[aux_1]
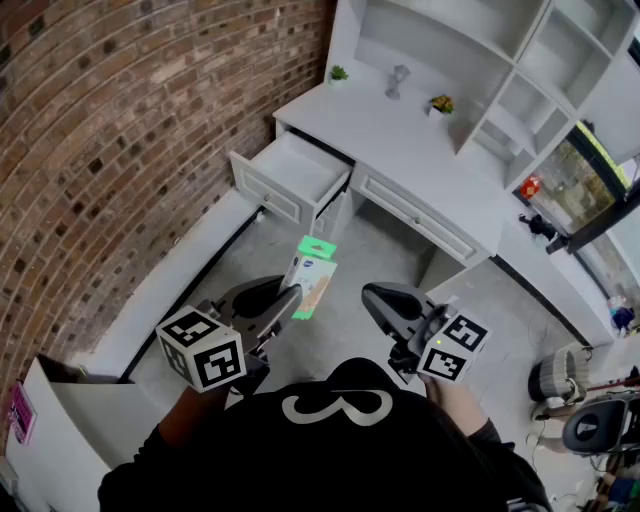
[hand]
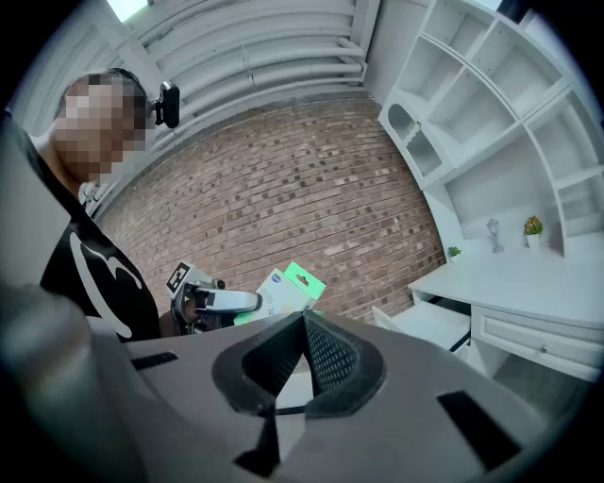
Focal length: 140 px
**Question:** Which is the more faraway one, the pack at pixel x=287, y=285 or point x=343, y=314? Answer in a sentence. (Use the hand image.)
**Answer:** Ranking the pack at pixel x=287, y=285 and point x=343, y=314 by depth, the farther comes out as point x=343, y=314.

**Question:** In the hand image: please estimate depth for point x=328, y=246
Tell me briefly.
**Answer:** The camera sees point x=328, y=246 at a depth of 85 centimeters.

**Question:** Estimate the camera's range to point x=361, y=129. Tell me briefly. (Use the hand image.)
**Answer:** The distance between the lens and point x=361, y=129 is 95 centimeters.

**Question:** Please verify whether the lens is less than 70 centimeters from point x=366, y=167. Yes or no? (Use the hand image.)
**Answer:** No

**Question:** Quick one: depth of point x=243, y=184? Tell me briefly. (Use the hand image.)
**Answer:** Point x=243, y=184 sits 91 centimeters from the camera.

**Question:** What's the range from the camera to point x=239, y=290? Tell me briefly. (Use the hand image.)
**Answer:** Point x=239, y=290 lies at roughly 83 centimeters from the camera.

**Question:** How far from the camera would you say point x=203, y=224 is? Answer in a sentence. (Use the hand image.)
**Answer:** The estimated depth of point x=203, y=224 from the camera is 88 centimeters.

